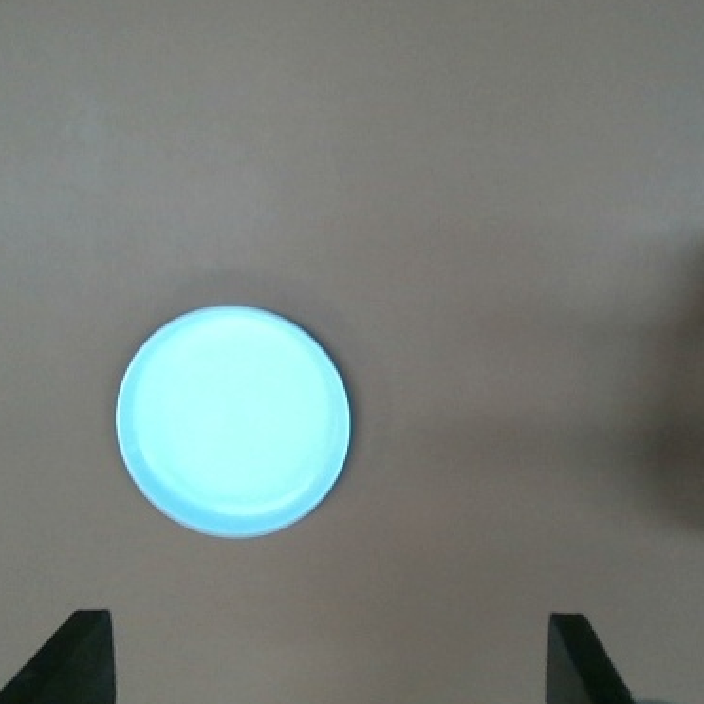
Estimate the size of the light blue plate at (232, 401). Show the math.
Real size ≈ 18.8 cm
Edges: (116, 421), (350, 421)
Size in pixels = 350 − 116 = 234 px
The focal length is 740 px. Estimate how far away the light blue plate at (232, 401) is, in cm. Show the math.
Depth = focal length × real size ÷ size in pixels = 740 × 18.8 ÷ 234 = 59.5 cm
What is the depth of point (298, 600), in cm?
63.0
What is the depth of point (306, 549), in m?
0.622
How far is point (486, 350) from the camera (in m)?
0.595
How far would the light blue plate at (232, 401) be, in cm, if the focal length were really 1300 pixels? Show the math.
Depth = focal length × real size ÷ size in pixels = 1300 × 18.8 ÷ 234 = 104.4 cm
